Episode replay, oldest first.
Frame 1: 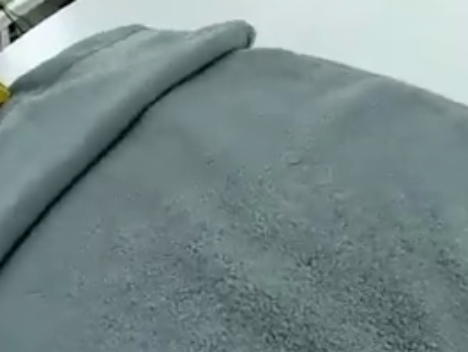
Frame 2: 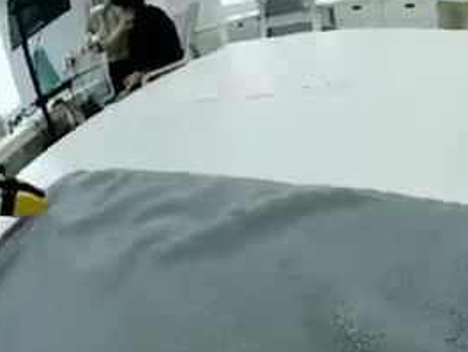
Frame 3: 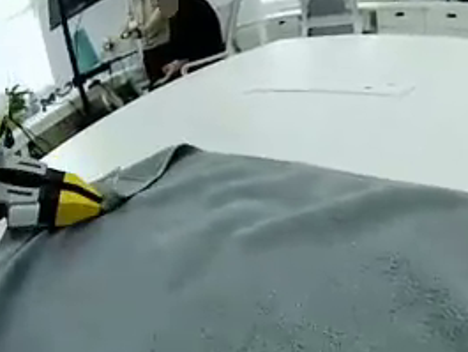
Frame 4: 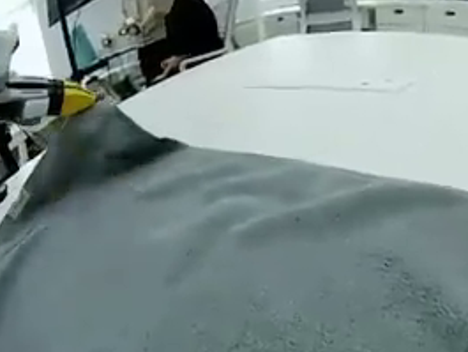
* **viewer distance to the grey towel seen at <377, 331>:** 15.2 centimeters.
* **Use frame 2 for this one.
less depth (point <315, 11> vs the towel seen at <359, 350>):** The towel seen at <359, 350>.
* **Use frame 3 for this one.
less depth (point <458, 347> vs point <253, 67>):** Point <458, 347>.
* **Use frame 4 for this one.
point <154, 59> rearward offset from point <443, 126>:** 185.8 centimeters.
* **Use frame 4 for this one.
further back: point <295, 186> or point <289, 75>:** Point <289, 75>.
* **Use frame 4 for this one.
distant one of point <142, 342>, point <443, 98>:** Point <443, 98>.
